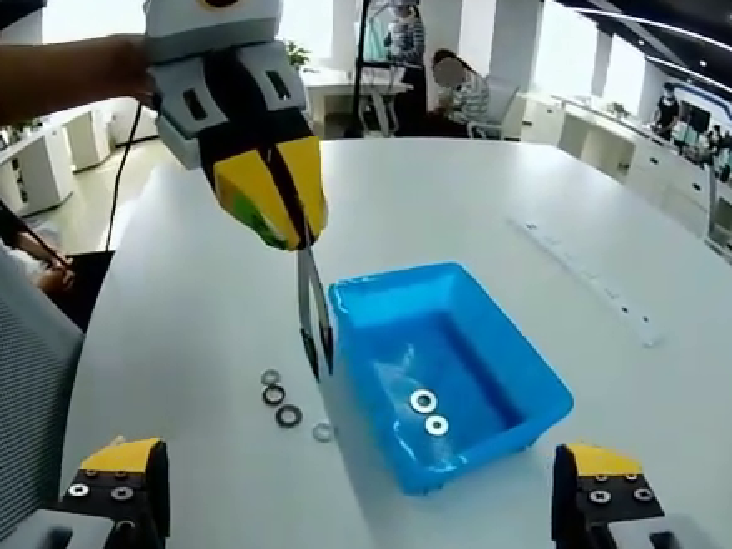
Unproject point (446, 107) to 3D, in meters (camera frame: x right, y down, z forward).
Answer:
(0.530, -1.108, 2.096)

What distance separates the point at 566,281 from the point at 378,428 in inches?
12.26

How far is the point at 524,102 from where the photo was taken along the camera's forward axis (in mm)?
3258

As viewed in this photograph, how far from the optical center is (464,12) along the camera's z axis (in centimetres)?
337.1

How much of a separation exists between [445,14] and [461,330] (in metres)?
4.578

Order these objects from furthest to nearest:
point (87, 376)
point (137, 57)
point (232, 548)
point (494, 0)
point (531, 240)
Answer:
point (494, 0) → point (531, 240) → point (87, 376) → point (137, 57) → point (232, 548)

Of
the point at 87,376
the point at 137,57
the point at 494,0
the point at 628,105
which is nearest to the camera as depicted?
the point at 137,57

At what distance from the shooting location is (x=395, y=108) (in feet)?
7.547

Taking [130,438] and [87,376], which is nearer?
[130,438]

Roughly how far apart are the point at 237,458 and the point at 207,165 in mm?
184

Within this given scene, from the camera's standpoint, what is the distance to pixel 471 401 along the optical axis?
0.248m

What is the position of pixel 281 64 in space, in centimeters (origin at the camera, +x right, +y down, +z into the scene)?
(-4.7, -11.9, 16.8)

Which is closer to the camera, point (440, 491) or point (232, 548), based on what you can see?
point (232, 548)

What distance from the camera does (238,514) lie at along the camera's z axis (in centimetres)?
16.9

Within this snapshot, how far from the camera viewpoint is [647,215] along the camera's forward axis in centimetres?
63.9

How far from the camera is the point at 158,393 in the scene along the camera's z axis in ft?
0.771

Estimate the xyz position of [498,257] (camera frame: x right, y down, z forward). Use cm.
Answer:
(16.7, -2.3, 42.2)

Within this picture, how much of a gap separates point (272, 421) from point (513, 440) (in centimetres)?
16.2

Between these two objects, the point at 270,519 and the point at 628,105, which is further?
the point at 628,105

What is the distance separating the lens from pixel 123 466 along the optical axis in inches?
3.02

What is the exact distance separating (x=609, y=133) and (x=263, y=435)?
3.557m

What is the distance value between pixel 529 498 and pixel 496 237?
35.3 cm

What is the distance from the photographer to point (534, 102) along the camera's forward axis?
2.852 metres
